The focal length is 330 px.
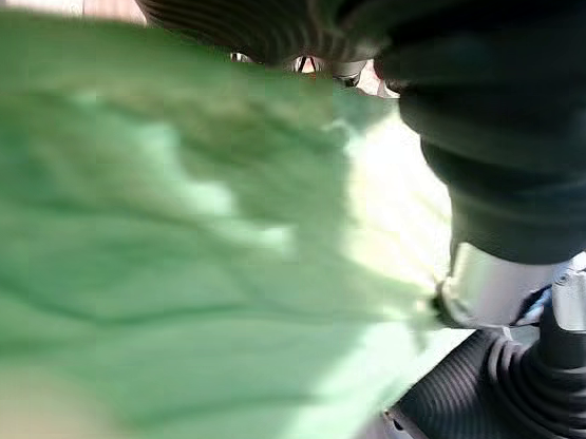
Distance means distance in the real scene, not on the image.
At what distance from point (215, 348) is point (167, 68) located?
72mm

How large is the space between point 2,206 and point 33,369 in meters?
0.034

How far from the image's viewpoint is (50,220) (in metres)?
0.076

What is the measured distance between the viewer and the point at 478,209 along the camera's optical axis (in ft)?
0.204

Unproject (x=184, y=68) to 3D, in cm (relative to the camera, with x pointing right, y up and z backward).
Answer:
(-2.8, 4.0, -9.1)

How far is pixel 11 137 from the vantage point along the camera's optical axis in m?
0.075

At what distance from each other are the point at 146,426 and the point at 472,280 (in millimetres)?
83

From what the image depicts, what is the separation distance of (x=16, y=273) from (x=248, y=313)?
1.94 inches

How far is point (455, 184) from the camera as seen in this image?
0.200 feet

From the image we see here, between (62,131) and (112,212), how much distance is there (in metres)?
0.021

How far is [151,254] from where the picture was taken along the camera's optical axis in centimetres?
8.0

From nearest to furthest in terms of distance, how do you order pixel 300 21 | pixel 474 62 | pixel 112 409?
pixel 474 62, pixel 112 409, pixel 300 21

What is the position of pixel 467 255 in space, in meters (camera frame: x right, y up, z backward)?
(0.042, -0.009, -0.079)

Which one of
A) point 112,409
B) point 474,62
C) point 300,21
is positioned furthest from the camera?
point 300,21

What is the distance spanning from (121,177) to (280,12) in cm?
5.6

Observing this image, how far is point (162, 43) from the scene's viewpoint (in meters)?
0.089

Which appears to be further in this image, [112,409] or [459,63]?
[112,409]

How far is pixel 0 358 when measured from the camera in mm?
64

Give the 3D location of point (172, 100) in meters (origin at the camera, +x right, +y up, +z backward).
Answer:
(-0.031, 0.031, -0.090)

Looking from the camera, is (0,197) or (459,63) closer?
(459,63)

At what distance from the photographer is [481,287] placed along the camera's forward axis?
85 mm

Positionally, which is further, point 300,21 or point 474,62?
point 300,21

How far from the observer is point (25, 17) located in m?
0.081
